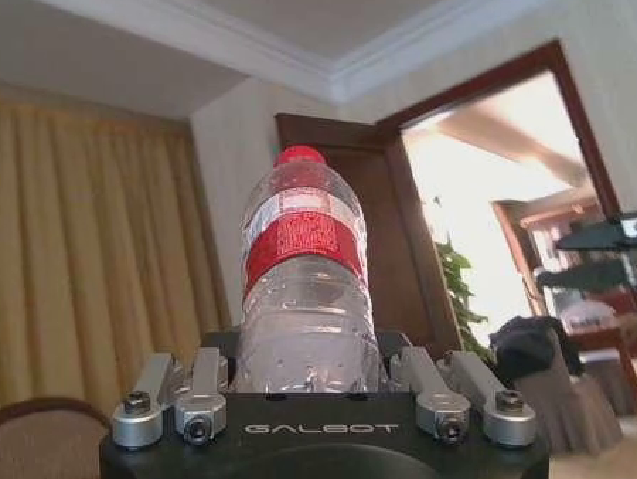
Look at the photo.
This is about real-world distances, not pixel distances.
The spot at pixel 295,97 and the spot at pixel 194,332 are 1286 millimetres apart.
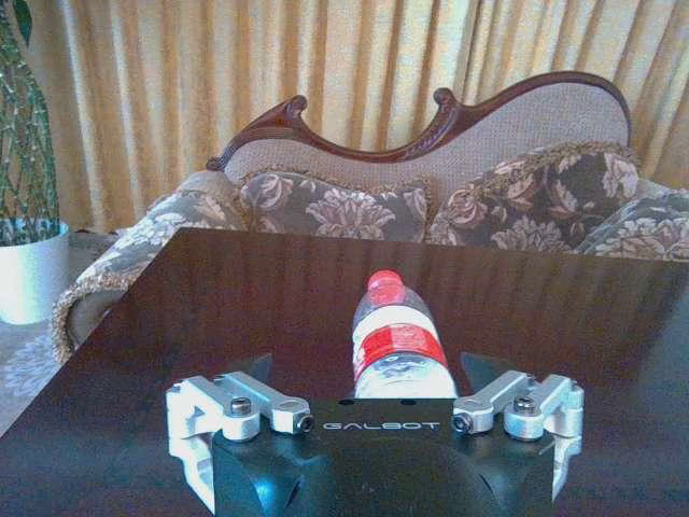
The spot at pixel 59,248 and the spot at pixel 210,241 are 1464 millimetres apart.
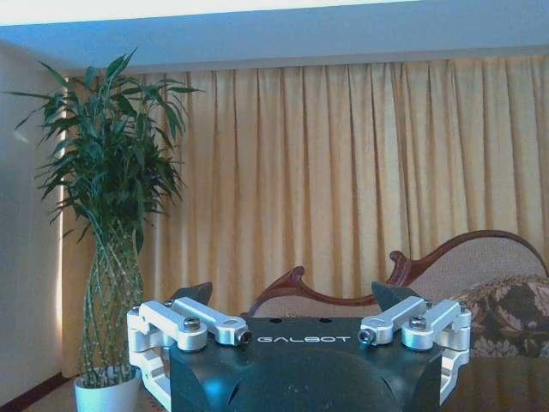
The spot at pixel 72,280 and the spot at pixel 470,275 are 2694 millimetres apart.
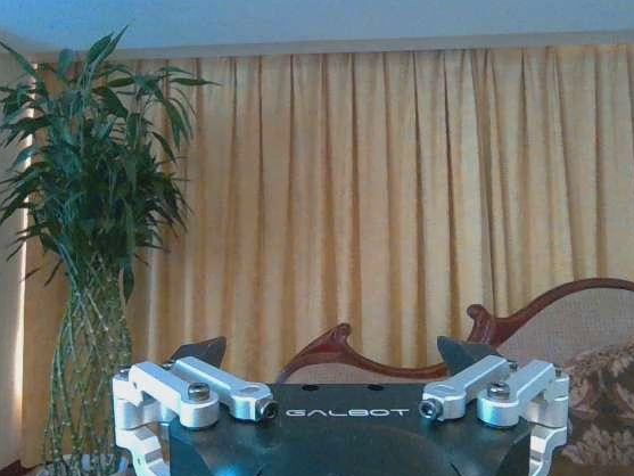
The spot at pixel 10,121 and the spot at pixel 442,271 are 2244 millimetres apart.
